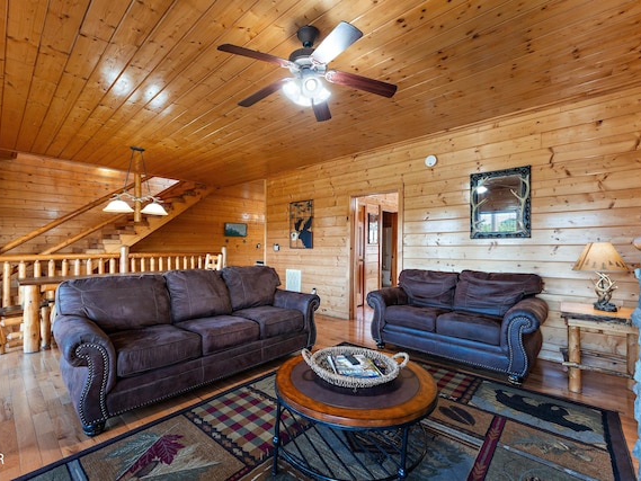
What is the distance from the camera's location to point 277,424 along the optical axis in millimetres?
1668

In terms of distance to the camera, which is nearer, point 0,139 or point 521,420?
point 521,420

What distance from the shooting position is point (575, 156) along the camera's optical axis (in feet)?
10.3

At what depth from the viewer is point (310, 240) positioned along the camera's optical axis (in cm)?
560

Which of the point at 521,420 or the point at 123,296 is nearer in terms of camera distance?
the point at 521,420

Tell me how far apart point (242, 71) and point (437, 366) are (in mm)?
3220

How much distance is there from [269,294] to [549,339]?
300cm

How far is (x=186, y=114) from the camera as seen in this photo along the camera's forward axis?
3.40 m

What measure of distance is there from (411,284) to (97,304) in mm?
3180

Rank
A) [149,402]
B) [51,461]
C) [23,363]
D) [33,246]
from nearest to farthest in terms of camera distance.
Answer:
[51,461] → [149,402] → [23,363] → [33,246]

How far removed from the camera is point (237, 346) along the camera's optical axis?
2.66 m

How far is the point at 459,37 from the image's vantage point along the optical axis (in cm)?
216

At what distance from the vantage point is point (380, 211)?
21.7ft

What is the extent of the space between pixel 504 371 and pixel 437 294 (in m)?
1.04

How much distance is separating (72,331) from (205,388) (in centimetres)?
111

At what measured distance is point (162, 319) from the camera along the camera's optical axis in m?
2.70

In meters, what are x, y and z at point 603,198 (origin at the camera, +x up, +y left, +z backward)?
(0.39, -2.69, -3.01)

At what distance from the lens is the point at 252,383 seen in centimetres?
262

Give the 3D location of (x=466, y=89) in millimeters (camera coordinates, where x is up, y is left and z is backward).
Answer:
(1379, -1338, -2872)

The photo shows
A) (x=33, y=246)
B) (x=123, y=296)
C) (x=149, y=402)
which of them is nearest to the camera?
(x=149, y=402)

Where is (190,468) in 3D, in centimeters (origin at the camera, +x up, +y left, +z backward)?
(-120, 69, -163)

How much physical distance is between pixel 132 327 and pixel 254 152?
311 centimetres

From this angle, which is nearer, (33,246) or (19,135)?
(19,135)
